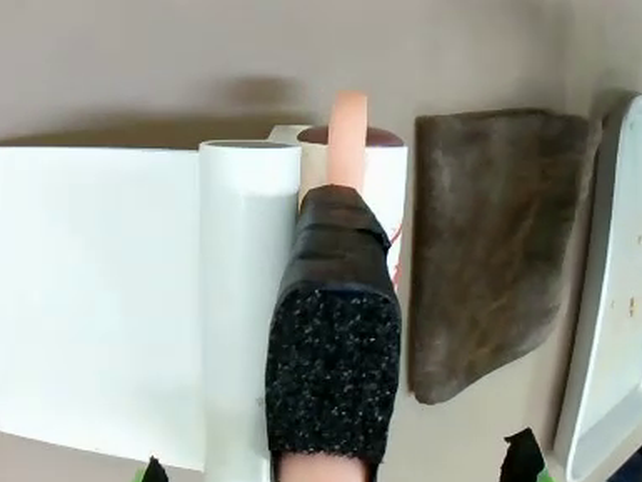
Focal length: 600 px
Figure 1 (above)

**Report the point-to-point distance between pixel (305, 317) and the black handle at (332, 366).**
0.9 centimeters

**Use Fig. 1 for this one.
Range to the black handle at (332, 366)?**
9.0 centimeters

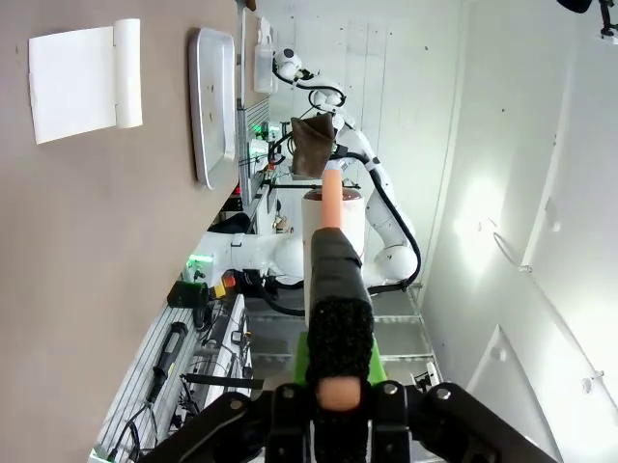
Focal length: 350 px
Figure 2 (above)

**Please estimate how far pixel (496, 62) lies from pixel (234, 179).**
278.7 centimeters

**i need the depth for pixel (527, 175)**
222.7 centimeters

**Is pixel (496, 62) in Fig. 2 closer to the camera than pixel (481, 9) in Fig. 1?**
No

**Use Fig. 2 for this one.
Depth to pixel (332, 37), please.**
330.9 centimeters

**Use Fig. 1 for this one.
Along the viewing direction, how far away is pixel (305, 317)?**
8.8 centimeters

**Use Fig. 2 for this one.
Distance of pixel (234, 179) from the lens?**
107.8 centimeters

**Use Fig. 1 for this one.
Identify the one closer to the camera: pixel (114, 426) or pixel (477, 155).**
Pixel (114, 426)

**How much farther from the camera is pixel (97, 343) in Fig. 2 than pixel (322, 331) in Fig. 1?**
27.5 centimeters

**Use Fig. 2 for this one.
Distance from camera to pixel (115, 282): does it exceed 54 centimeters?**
No

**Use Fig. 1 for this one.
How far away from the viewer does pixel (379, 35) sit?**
27.7 centimeters

